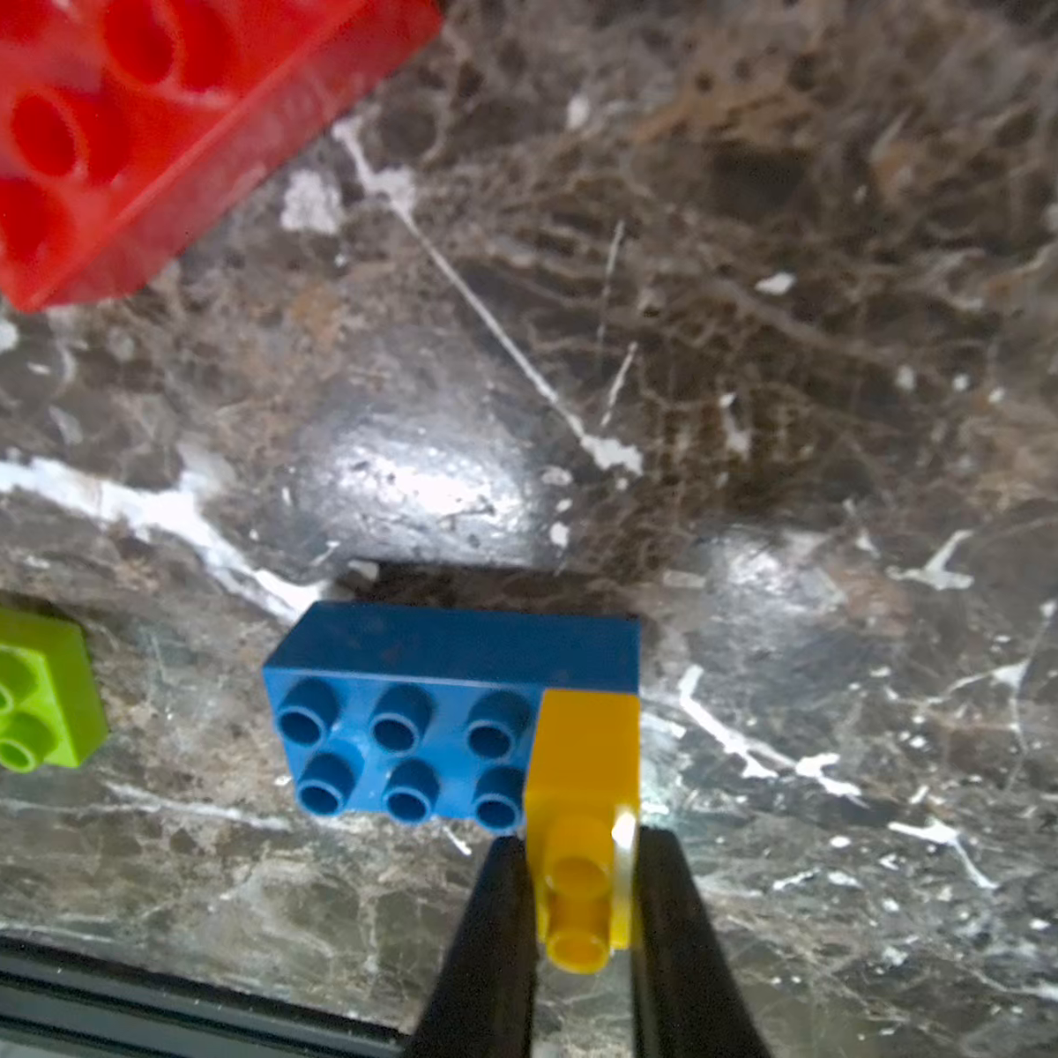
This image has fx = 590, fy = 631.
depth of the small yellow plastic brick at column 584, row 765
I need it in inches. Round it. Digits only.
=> 3
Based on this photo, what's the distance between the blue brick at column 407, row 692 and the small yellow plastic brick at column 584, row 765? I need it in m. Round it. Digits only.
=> 0.03
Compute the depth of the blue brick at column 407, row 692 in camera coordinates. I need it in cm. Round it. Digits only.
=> 10
